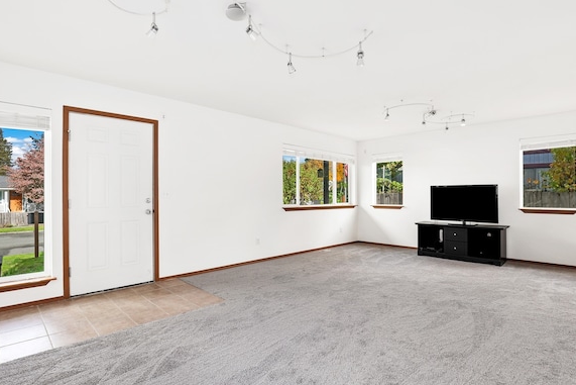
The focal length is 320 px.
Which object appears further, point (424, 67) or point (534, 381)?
point (424, 67)

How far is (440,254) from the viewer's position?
590 cm

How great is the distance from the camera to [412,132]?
6.78 meters

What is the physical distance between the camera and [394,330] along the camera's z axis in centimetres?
272

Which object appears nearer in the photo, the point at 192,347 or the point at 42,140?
the point at 192,347

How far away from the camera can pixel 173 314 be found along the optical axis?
3063mm

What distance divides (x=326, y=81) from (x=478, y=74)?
63.8 inches

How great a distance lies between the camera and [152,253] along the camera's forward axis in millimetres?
4213

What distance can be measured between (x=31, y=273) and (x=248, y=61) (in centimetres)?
322

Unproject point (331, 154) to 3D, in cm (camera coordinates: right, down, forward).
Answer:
(93, -83, 705)

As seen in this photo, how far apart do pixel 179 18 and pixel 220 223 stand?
123 inches

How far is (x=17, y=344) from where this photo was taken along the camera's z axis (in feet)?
7.99

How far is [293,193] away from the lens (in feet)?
20.8

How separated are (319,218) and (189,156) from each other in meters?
3.14

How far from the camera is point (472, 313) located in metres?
3.12

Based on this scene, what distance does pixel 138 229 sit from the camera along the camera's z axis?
13.5 feet

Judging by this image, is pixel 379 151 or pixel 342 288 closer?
pixel 342 288

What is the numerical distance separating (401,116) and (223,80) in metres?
3.11

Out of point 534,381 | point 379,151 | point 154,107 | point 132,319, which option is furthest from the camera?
point 379,151

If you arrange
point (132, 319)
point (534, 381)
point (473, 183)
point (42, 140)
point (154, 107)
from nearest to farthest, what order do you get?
point (534, 381)
point (132, 319)
point (42, 140)
point (154, 107)
point (473, 183)

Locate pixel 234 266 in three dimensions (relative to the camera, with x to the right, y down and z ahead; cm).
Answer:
(-86, 117, 512)

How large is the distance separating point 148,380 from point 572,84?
5241mm

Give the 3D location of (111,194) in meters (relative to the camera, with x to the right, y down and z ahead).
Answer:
(-2.15, 0.03, 3.87)
